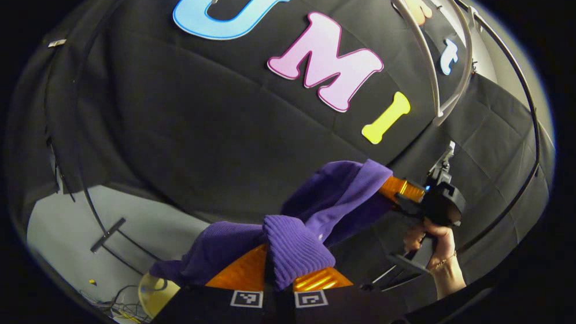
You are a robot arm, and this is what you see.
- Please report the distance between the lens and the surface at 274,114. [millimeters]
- about 602 mm
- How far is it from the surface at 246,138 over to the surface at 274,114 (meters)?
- about 0.141 m
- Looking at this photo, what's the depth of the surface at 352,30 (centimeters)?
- about 43.7 cm
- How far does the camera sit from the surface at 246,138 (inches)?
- about 25.2 in
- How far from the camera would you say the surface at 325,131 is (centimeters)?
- about 67.4 cm
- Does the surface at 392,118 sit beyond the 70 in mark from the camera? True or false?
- false
